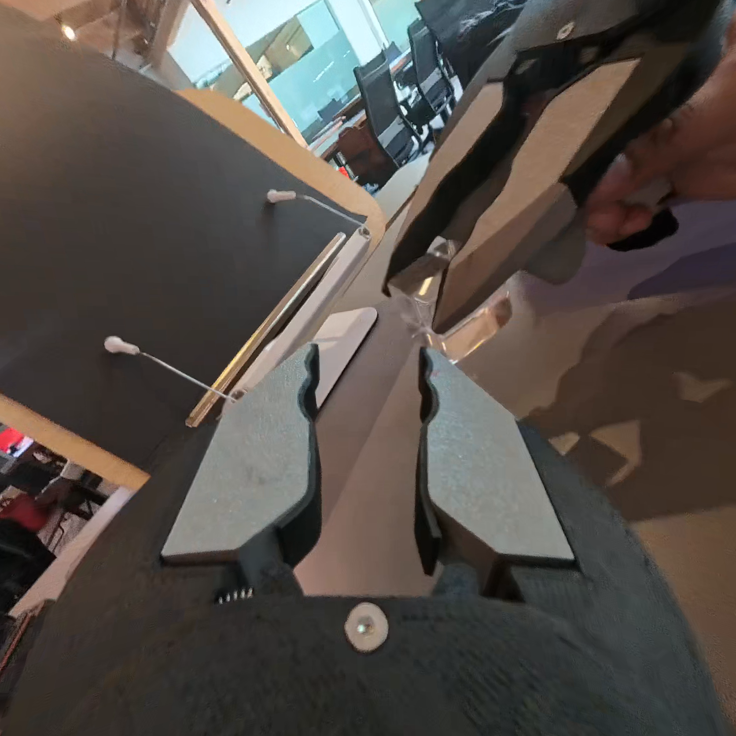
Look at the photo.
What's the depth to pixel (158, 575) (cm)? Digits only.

5.9

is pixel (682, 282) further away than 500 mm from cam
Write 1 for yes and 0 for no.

0

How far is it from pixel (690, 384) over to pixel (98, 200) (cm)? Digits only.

39.7

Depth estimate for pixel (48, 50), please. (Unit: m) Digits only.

0.327

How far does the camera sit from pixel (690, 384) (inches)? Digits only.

6.7

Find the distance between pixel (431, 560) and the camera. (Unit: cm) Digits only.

17.2

